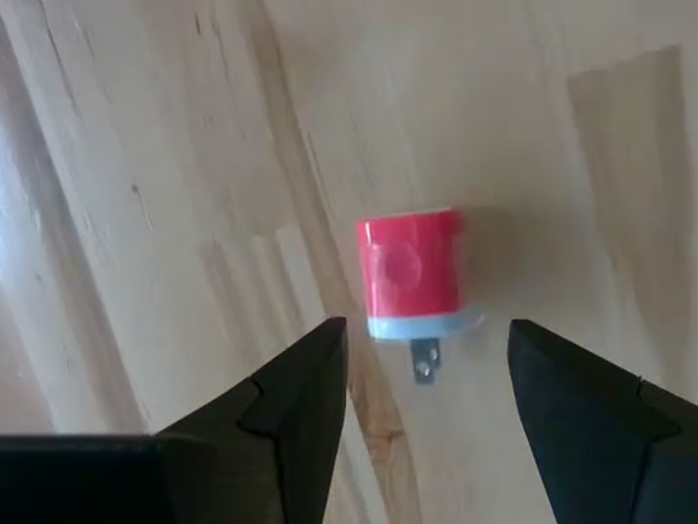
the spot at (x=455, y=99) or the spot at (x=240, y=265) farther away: The spot at (x=240, y=265)
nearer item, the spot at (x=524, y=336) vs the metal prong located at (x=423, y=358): The spot at (x=524, y=336)
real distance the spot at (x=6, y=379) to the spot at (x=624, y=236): 247 mm
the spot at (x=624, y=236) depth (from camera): 139 mm
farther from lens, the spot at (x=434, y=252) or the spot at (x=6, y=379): The spot at (x=6, y=379)
